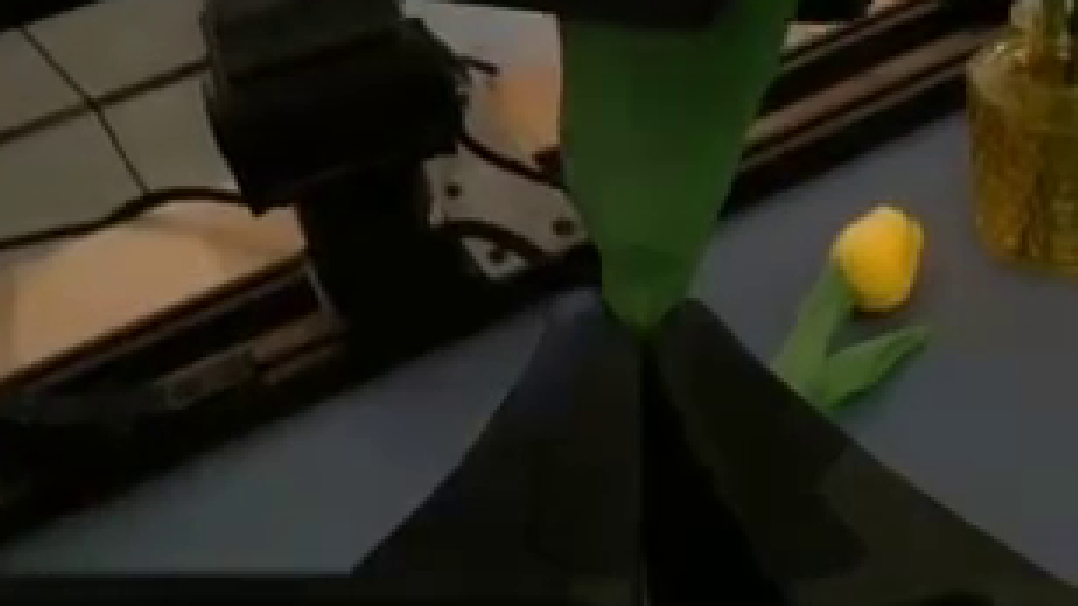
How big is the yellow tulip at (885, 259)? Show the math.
Actual size ≈ 3.6 cm
Edge pixels: (862, 217), (907, 300)
Size in the image = √((907 - 862)² + (300 - 217)²) = 94 px
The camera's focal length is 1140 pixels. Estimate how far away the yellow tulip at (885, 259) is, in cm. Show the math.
Distance from the camera = focal length · actual size / size in the image = 1140 · 3.6 / 94 = 43.7 cm
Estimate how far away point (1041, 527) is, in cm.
35.8
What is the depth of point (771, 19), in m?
0.096
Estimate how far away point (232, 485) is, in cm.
43.2
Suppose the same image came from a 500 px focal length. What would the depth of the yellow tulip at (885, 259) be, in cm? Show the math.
Distance from the camera = focal length · actual size / size in the image = 500 · 3.6 / 94 = 19.1 cm
